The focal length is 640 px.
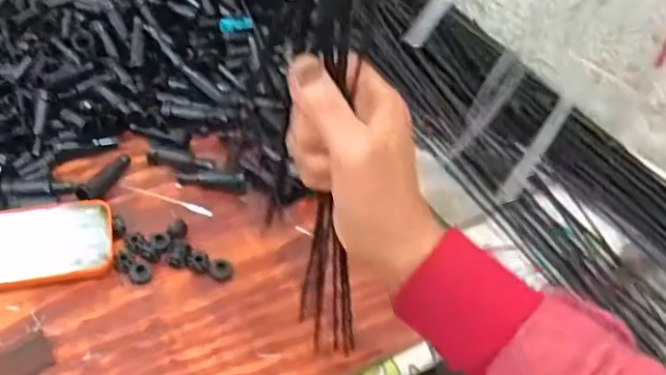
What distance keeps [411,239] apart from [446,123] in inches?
13.18

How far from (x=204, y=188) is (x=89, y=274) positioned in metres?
0.14

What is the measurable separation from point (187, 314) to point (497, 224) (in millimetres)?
297

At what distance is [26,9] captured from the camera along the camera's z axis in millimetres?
749

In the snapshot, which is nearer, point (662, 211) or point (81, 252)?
point (81, 252)

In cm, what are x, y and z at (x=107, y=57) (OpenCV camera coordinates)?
(-25.3, -14.7, 67.7)

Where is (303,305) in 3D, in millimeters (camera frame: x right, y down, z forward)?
(-28, 96, 524)

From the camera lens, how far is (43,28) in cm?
70.5

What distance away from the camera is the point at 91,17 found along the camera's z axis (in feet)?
2.31

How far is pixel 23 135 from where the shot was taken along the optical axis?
591 mm

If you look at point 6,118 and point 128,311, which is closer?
point 128,311

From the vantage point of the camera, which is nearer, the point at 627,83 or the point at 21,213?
the point at 21,213

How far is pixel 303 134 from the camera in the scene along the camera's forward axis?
1.242ft

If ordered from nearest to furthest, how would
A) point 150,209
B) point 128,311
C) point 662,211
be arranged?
point 128,311, point 150,209, point 662,211

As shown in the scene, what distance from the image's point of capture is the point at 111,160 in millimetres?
615

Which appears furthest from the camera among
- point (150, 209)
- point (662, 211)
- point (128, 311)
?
point (662, 211)

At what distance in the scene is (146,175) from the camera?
607 mm

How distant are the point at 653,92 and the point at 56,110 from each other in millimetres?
559

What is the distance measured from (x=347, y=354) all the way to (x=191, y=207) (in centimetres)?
19.6

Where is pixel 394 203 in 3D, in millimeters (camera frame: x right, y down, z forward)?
(30, 9, 372)

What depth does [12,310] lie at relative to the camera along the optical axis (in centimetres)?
49.3

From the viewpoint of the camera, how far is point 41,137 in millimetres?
610

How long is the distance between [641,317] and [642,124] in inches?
7.35
